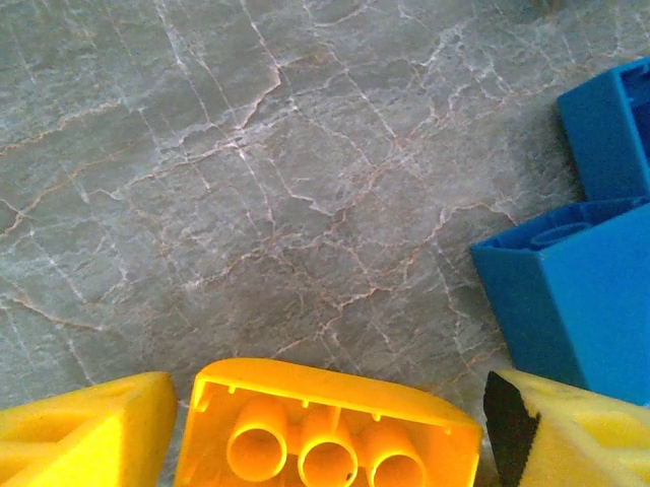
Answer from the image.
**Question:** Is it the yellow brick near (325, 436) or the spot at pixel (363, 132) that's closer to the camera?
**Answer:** the yellow brick near (325, 436)

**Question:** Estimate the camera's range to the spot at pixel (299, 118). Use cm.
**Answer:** 10.6 centimetres

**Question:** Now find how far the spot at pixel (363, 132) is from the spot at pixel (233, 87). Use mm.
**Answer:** 36 millimetres

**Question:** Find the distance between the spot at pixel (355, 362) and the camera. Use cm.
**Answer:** 10.9 centimetres

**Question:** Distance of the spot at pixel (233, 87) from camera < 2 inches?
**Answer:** no

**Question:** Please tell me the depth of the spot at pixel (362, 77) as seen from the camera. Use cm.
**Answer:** 10.7 centimetres

